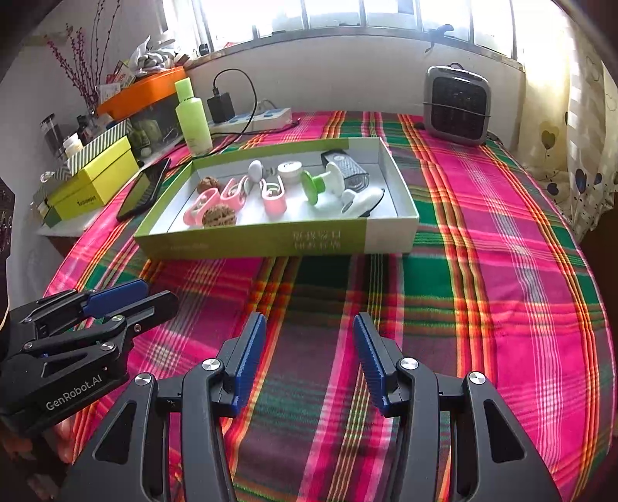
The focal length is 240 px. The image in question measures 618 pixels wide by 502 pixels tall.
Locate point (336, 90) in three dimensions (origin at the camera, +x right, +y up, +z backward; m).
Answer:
(0.073, 0.424, -0.487)

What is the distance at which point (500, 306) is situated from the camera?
126mm

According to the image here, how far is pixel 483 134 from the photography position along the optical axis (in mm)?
271

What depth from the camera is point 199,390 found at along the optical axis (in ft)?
0.203

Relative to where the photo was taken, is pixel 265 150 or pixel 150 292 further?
pixel 265 150

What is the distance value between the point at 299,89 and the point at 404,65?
10.98 inches

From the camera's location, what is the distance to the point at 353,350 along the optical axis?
5.13 inches

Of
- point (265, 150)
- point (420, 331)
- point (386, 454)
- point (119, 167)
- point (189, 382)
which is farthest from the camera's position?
point (119, 167)

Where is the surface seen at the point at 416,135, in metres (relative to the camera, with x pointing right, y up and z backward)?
(0.185, 0.211, -0.335)

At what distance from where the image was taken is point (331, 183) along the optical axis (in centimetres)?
20.8

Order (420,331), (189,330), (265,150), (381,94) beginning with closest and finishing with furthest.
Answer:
(420,331) → (189,330) → (265,150) → (381,94)

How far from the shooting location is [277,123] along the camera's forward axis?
40.2 centimetres

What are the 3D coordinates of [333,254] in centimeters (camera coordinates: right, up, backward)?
(2.0, 0.3, -17.8)

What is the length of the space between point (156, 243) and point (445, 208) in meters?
0.273

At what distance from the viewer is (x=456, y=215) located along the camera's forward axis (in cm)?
19.1

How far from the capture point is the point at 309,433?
0.331 ft

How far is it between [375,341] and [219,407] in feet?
0.212

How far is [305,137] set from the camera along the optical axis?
1.162 feet

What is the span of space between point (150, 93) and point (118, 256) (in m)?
0.457

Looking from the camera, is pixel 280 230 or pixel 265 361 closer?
pixel 265 361

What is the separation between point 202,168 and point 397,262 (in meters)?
0.264

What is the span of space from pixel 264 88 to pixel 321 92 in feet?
0.507

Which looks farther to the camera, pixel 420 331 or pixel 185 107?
pixel 185 107
